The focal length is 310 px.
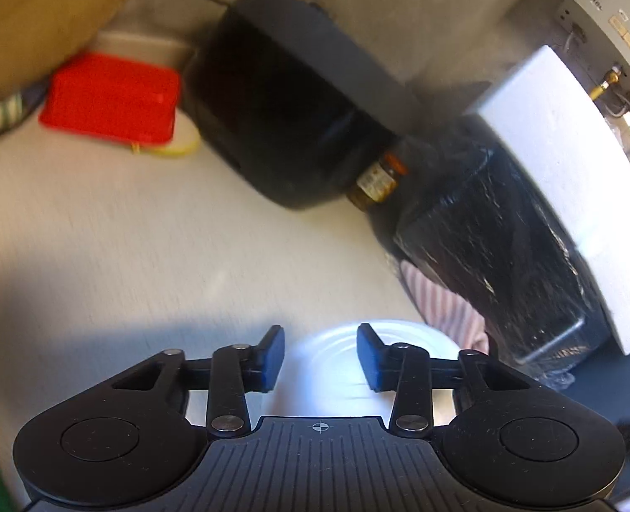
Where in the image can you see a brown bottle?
[377, 182]

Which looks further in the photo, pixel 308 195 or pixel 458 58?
pixel 458 58

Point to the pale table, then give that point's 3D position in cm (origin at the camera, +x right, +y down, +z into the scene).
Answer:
(151,253), at (-13.4, -0.2, 23.5)

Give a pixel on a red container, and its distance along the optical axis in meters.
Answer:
(114, 100), 0.244 meters

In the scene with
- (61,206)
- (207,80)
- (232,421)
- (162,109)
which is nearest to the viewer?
(232,421)

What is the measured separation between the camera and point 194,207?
0.30 metres

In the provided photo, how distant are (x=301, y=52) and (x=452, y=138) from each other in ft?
1.18

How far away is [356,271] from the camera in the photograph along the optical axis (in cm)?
44.2

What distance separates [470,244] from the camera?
1.566 feet

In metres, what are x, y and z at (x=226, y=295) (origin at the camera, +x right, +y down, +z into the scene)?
(-0.076, 0.034, 0.263)

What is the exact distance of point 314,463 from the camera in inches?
1.95

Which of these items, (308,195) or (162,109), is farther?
(308,195)

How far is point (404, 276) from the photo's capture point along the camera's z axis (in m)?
0.52

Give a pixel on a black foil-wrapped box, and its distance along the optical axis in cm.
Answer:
(494,253), 46.3 cm

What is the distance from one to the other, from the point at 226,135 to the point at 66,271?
0.937 feet

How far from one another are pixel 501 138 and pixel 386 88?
0.20 m

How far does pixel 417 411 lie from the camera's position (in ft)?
0.21

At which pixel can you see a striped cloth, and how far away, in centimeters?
(448, 307), 46.8 centimeters

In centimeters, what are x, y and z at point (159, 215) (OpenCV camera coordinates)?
(-14.4, -3.8, 26.6)

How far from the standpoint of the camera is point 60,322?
148 mm

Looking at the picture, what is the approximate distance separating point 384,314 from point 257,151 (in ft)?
0.90

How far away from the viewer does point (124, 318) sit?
0.608 feet

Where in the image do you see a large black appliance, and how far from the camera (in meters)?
(285, 119), 0.359 meters
